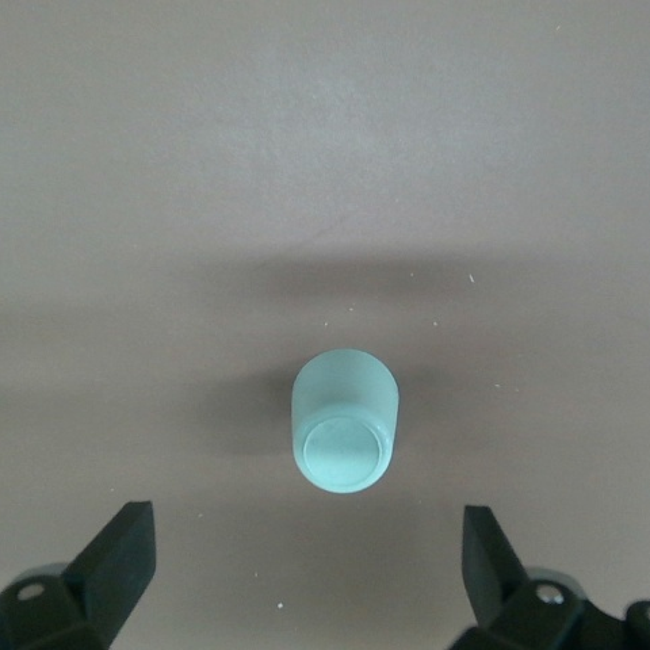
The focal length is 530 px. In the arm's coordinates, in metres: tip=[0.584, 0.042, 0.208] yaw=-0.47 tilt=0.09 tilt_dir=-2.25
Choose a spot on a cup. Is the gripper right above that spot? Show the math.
Cup: pixel (345, 424)
Spot straight below the gripper: (335, 355)
Gap right in the picture ≈ 0.008 m
Gap up in the picture ≈ -0.021 m
Picture right, in the arm's axes = (cos(yaw), sin(yaw)) = (cos(-0.47), sin(-0.47)) = (0.892, -0.453)
Picture up, in the arm's axes = (-sin(yaw), cos(yaw)) = (0.453, 0.892)
Move = gap right × picture right + gap up × picture up = 0.008 × (0.892, -0.453) + (-0.021) × (0.453, 0.892) = (-0.002, -0.022) m
New position = tip + move = (0.584, 0.042) + (-0.002, -0.022) = (0.582, 0.020) m
Length of the move = √((-0.002)² + (-0.022)²) = 0.022 m
Lined up (within 0.02 m)? 0.022 ≥ 0.02, so no
